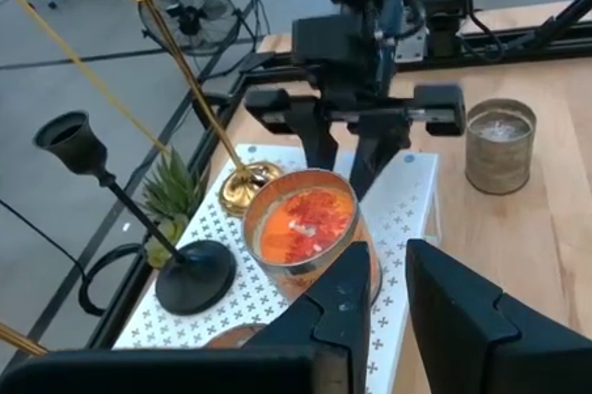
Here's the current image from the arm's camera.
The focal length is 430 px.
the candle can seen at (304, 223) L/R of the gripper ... left
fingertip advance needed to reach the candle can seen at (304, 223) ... 15 cm
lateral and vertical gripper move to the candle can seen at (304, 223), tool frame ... left 4 cm, down 6 cm
